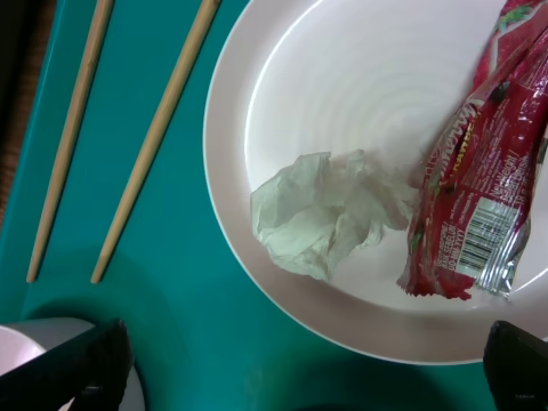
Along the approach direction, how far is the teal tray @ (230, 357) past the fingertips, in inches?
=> 2.9 in
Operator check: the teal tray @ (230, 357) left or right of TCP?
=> left
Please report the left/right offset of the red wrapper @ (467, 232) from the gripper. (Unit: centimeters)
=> right by 6.5 cm
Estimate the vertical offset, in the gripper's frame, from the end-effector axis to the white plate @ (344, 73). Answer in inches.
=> up by 2.2 in
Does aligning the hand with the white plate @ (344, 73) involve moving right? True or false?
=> true
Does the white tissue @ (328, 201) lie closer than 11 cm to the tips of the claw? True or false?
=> true
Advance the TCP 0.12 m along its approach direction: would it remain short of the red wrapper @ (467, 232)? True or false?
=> false
